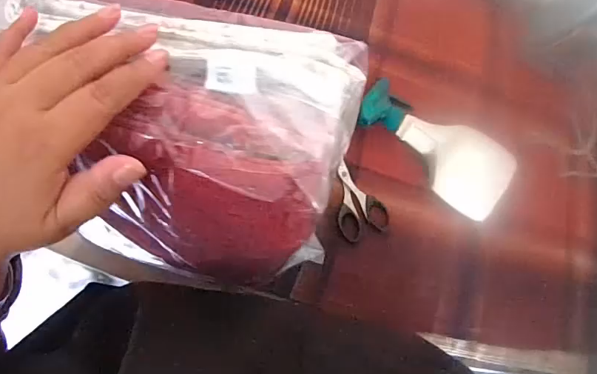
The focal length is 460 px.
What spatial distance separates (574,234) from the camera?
1.972 feet

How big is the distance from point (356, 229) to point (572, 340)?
376 mm

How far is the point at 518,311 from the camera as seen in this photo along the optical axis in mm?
556

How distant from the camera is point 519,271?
57.0 cm

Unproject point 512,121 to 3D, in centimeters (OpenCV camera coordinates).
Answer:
(32.9, -9.6, 63.7)

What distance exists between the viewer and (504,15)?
2.270ft

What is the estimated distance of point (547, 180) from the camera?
2.017 feet

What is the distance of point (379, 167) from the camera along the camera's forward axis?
57.7 cm

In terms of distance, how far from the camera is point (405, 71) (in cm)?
65.0

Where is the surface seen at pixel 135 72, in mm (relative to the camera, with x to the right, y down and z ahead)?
(-78, -55, 204)

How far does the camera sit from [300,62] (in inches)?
9.65

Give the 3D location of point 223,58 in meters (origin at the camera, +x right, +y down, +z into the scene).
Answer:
(-0.040, -0.069, 0.236)

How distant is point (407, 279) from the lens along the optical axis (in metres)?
0.553
